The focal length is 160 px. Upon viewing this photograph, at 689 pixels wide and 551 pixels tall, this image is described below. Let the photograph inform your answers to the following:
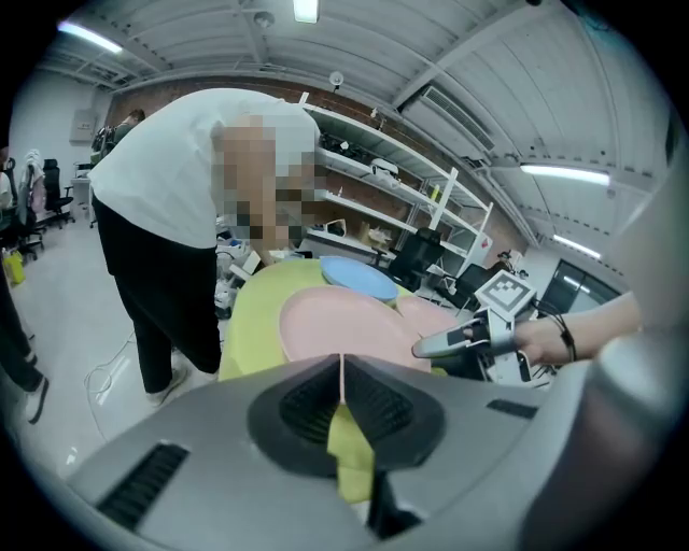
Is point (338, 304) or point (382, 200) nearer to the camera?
point (338, 304)

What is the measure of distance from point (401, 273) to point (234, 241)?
167.2 centimetres

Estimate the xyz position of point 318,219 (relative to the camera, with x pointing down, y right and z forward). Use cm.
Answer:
(-81.9, -34.3, 226.6)

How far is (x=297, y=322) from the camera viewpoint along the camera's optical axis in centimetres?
24.5

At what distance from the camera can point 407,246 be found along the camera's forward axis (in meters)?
1.881

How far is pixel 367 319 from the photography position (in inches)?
12.56

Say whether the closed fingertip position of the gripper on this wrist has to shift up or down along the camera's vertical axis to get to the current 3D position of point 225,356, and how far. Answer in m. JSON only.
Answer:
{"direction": "down", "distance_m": 0.056}

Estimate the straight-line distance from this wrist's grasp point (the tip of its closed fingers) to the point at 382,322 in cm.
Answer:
23.1

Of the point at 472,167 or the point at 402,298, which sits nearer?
the point at 402,298

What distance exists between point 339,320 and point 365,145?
2368 mm

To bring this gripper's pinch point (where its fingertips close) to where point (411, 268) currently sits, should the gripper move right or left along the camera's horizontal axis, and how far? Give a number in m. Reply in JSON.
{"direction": "right", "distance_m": 0.769}

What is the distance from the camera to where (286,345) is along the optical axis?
186mm

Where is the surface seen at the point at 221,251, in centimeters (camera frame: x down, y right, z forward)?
(-16.6, -82.8, 96.3)

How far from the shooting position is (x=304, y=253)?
1842 mm

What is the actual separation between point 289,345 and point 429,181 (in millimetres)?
2890

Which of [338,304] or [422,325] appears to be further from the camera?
[422,325]

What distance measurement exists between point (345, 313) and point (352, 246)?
7.434 feet

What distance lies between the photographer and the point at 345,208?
2.266 meters

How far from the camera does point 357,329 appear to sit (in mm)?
283

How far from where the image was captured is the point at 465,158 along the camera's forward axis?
1963 mm

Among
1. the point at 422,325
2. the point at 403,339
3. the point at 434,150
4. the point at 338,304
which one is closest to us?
the point at 403,339

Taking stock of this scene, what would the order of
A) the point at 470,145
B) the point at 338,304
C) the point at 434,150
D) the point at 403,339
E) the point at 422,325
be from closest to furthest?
the point at 403,339 < the point at 338,304 < the point at 422,325 < the point at 470,145 < the point at 434,150

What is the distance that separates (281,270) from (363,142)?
217.5cm

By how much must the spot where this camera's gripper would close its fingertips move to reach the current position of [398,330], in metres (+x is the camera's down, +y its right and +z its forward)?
(0.056, 0.104, 0.191)

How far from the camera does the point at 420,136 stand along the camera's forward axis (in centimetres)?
191.3

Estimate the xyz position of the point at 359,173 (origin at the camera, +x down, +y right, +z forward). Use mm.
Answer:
(-1261, 212, 1814)

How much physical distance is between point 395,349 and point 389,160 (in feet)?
8.380
